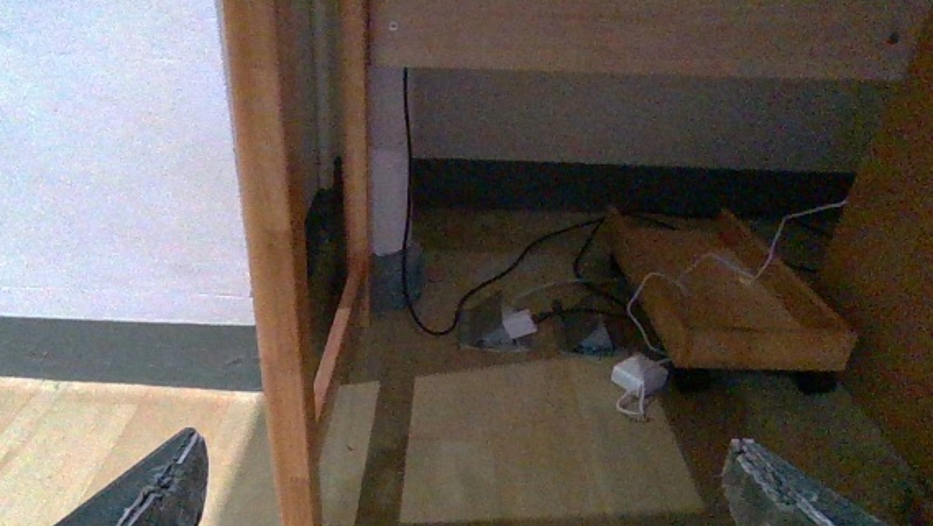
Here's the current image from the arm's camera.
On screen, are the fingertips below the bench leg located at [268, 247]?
Yes.
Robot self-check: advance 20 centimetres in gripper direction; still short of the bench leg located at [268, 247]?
Yes.
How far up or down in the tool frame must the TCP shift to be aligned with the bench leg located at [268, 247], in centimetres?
The TCP, moving up or down in the gripper's own frame to center on the bench leg located at [268, 247], needs to go 13.1 centimetres down.
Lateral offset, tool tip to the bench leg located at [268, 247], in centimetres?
For the bench leg located at [268, 247]: 11.3 centimetres left.
